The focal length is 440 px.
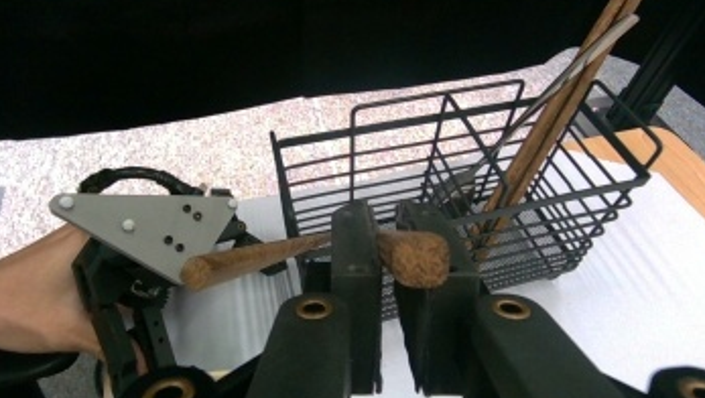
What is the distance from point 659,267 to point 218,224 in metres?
0.35

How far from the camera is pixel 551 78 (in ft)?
5.36

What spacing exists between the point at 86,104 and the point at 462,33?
0.95 m

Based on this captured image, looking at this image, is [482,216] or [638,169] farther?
[638,169]

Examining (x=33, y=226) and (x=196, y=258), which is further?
(x=33, y=226)

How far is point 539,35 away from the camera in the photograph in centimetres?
127.5

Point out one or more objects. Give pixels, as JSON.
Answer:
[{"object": "brown wooden stick", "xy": [250, 254]}, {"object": "basket", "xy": [362, 141]}]

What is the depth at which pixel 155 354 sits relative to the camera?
0.25m

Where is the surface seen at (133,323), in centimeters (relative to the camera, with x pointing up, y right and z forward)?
(-7.6, -13.3, 26.2)

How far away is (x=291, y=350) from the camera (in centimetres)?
6.1

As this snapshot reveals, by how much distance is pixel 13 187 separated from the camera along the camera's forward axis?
122.5 centimetres

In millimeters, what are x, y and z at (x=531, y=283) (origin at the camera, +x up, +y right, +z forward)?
(-67, 142, 351)

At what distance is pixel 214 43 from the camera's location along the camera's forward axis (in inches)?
39.11

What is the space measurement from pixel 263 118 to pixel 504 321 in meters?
1.45

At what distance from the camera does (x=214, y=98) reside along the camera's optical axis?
1.12 meters

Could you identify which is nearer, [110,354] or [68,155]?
[110,354]

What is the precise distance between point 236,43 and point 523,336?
1.06m

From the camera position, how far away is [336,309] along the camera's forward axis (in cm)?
7.1
